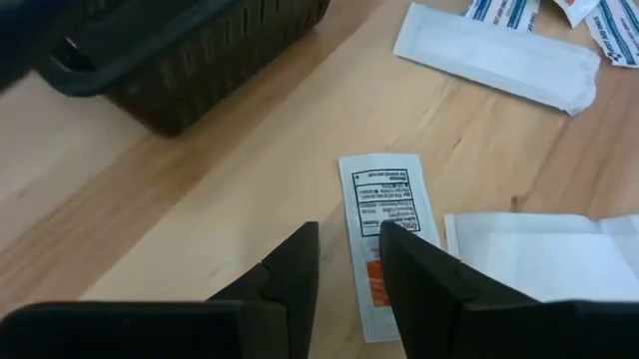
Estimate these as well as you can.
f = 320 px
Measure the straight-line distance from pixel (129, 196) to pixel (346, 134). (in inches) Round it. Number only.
3
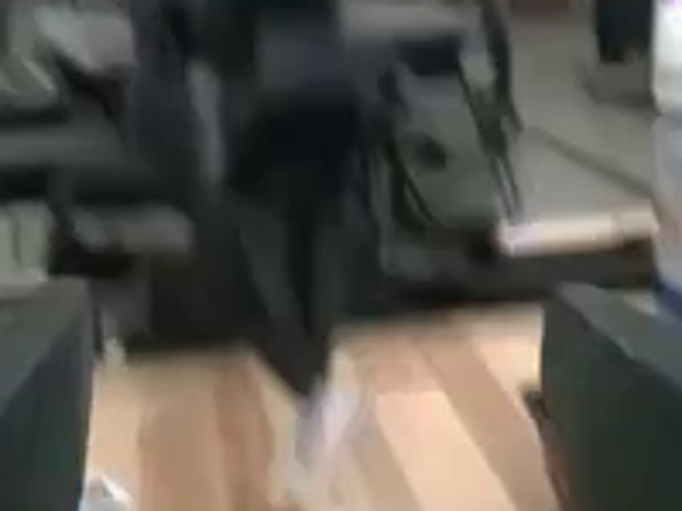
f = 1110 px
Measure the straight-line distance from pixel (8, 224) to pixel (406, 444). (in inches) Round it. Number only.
24
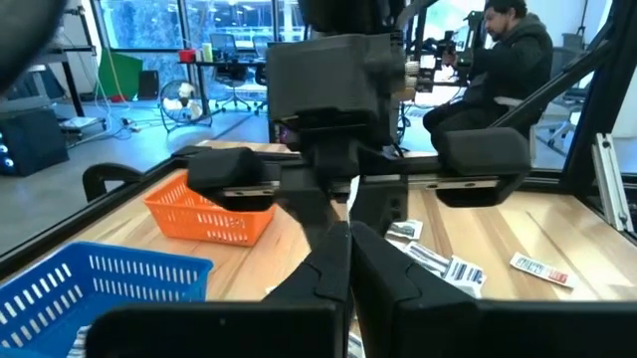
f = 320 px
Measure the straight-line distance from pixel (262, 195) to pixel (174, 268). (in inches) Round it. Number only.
6
